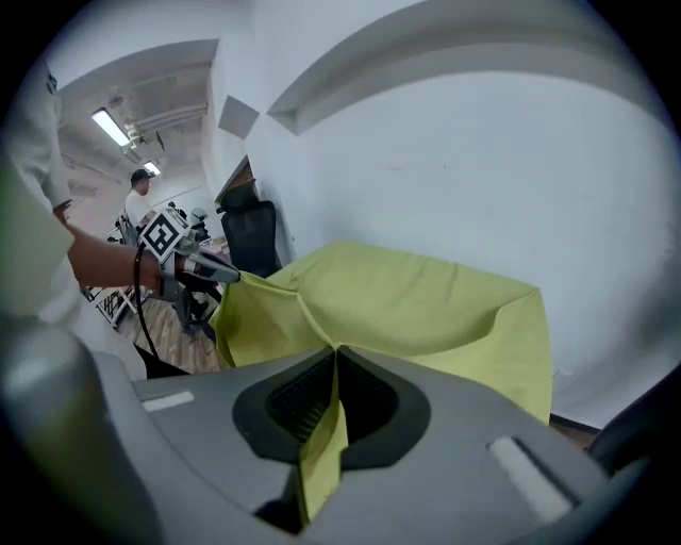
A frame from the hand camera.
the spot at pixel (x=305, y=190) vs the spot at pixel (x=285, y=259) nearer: the spot at pixel (x=305, y=190)
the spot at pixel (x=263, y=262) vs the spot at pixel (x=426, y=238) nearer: the spot at pixel (x=426, y=238)
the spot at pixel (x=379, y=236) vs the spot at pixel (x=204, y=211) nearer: the spot at pixel (x=379, y=236)
